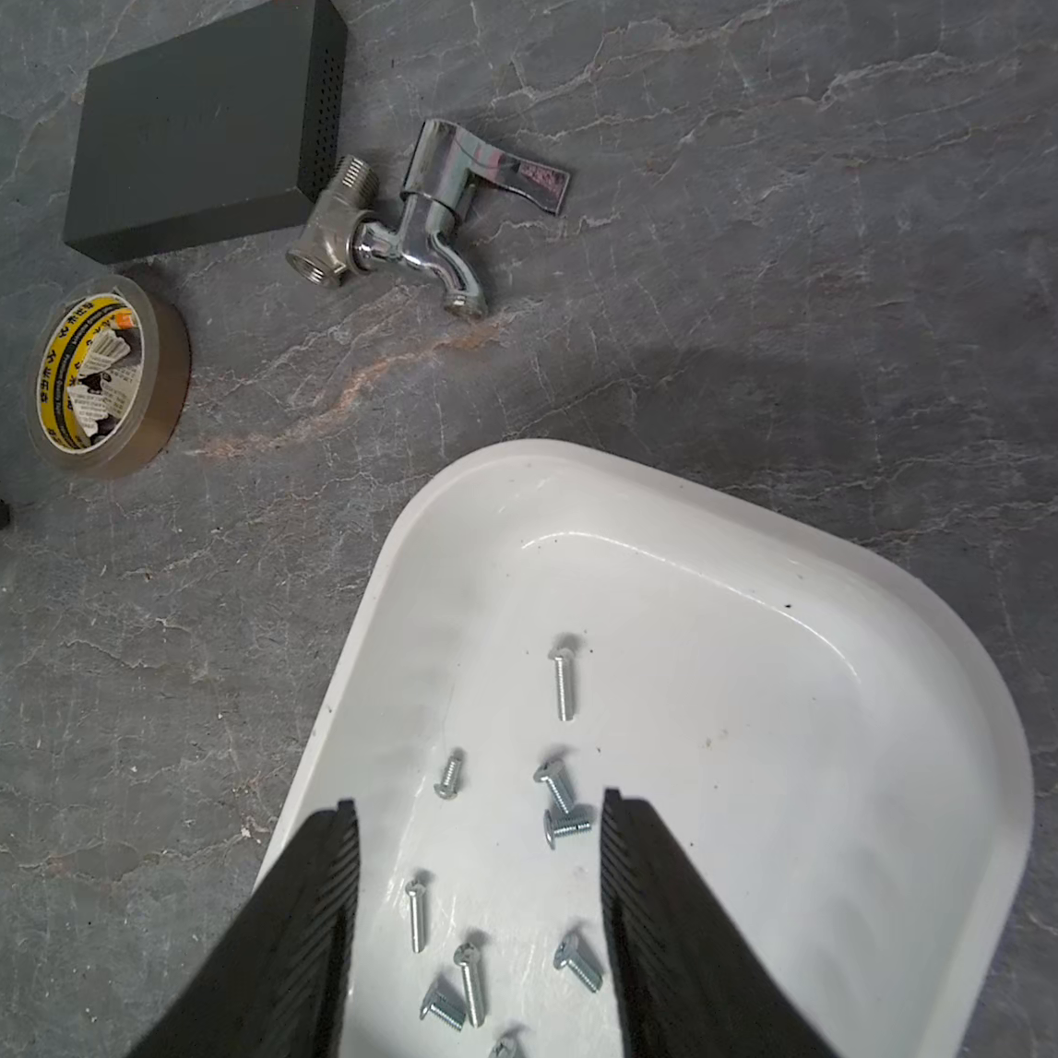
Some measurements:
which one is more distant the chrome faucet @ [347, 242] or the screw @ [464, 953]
The chrome faucet.
